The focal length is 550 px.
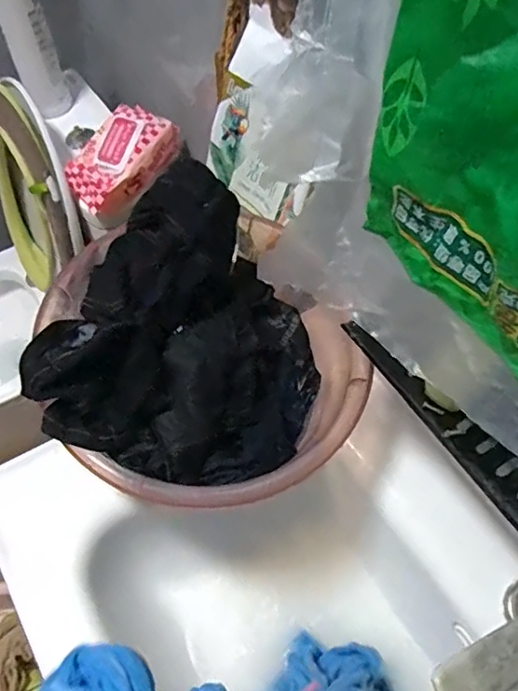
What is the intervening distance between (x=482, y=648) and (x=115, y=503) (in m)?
0.369

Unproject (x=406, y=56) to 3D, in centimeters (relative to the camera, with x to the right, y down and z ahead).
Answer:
(7.0, -13.8, 27.7)

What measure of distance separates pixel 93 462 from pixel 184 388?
0.389 ft

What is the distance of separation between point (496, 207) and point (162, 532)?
0.486m

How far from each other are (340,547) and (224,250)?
1.244 ft

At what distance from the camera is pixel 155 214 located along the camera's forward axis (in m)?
0.586

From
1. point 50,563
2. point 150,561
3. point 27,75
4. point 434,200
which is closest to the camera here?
point 434,200

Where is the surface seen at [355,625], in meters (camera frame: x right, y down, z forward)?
(0.114, 0.333, 0.653)

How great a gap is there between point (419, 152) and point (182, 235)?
304 mm

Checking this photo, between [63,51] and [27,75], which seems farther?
[63,51]

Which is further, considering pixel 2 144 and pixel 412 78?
pixel 2 144

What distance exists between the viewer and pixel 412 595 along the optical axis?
0.649 metres

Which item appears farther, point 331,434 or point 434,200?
point 331,434

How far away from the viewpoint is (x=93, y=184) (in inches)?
33.14

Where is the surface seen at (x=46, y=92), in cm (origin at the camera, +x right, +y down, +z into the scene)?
(-37.9, -44.7, 97.3)

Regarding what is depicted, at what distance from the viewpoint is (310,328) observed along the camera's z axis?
683mm

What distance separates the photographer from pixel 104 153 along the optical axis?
852 millimetres

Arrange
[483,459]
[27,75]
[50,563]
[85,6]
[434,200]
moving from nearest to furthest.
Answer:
[434,200] → [483,459] → [50,563] → [27,75] → [85,6]

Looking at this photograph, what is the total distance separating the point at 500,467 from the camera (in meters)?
0.482

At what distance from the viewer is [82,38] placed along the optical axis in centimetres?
114.9

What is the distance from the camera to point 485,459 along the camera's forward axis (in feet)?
1.593

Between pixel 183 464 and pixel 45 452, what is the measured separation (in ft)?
0.607

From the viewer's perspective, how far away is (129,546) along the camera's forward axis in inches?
23.35
